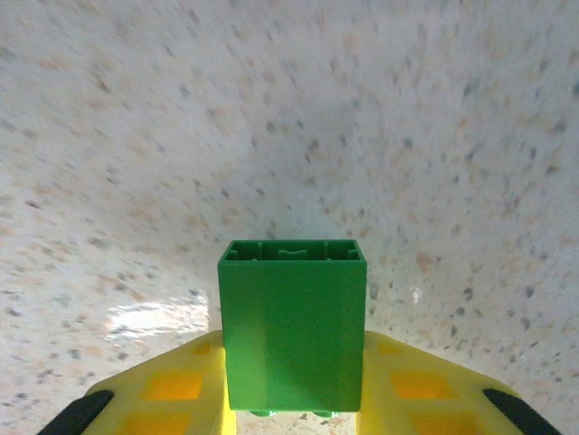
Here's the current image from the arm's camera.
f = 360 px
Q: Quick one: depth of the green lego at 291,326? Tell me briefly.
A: Close to 3.1 in.
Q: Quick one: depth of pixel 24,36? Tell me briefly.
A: It's roughly 3.7 in from the lens.
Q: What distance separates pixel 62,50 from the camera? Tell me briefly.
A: 3.7 in or so.
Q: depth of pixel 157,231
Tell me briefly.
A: 4.1 in, roughly.
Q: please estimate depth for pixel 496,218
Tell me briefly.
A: It's roughly 4.0 in from the lens.
